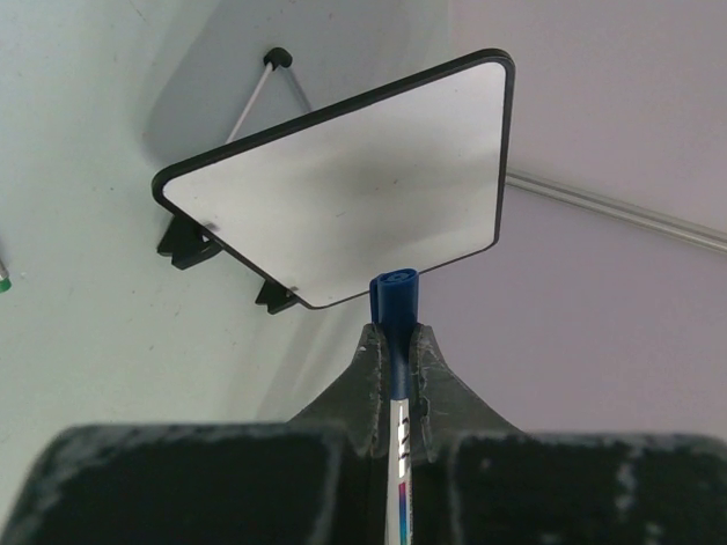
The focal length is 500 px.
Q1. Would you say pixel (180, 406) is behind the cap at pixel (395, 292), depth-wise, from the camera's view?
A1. Yes.

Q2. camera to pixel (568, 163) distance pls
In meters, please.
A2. 0.881 m.

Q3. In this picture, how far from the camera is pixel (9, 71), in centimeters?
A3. 21.5 cm.

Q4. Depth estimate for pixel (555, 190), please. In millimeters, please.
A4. 959 mm.

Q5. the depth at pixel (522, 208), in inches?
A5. 38.6 in.

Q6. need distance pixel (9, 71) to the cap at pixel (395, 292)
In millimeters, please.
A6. 193 mm.

